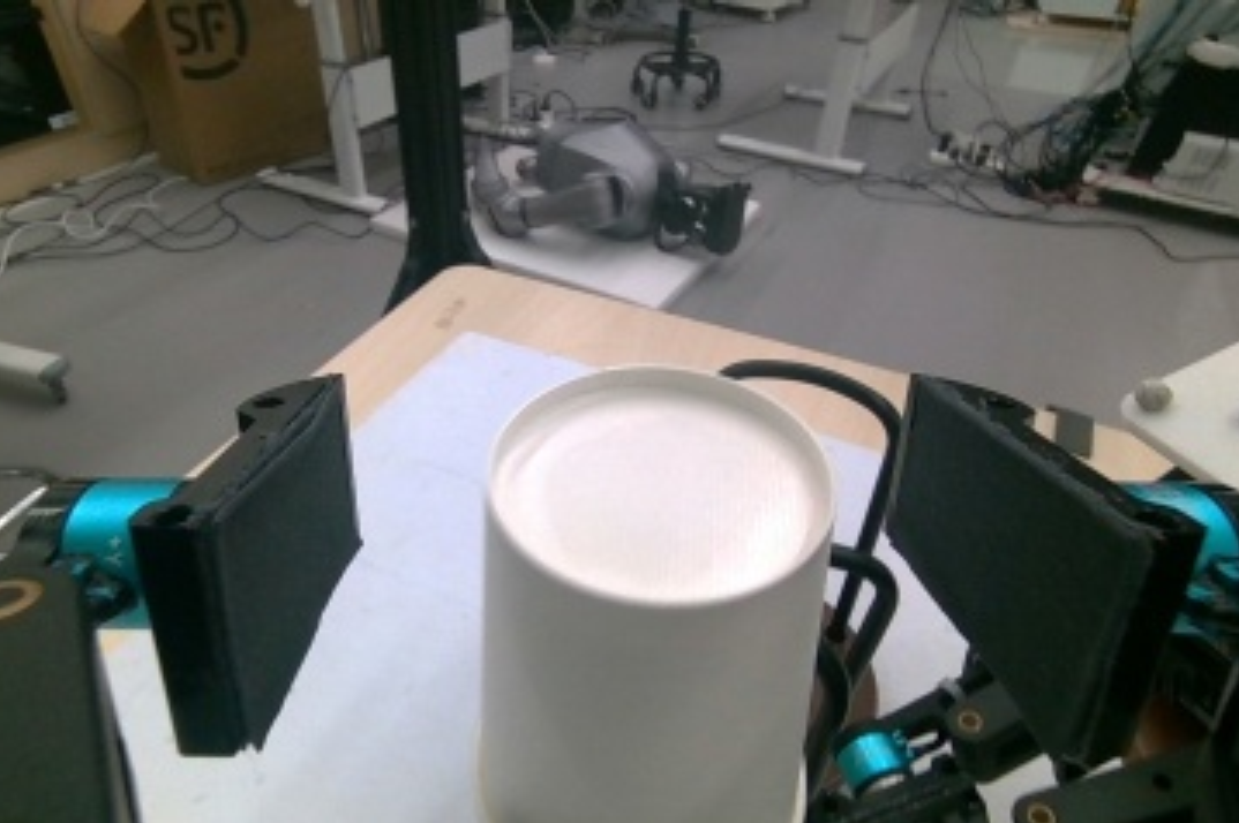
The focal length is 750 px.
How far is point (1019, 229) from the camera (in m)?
2.117
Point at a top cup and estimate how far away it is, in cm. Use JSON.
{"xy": [659, 586], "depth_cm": 11.2}
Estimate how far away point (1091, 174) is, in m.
2.312
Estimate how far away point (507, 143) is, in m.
2.427
